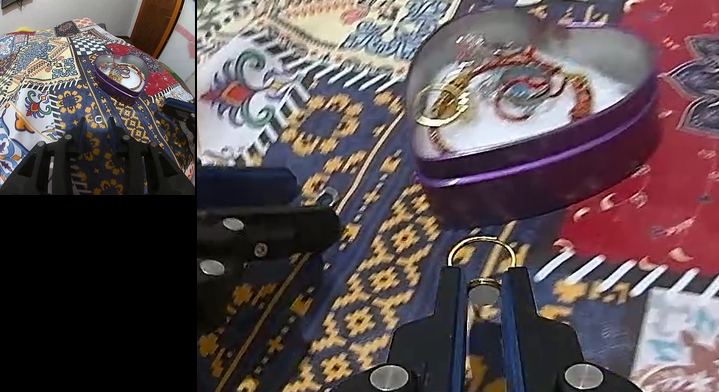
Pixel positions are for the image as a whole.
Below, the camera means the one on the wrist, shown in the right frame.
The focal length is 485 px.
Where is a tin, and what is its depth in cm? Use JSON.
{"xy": [545, 148], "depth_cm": 15.2}
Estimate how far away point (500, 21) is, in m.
0.214
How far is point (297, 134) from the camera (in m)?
0.229
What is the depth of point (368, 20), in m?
0.279
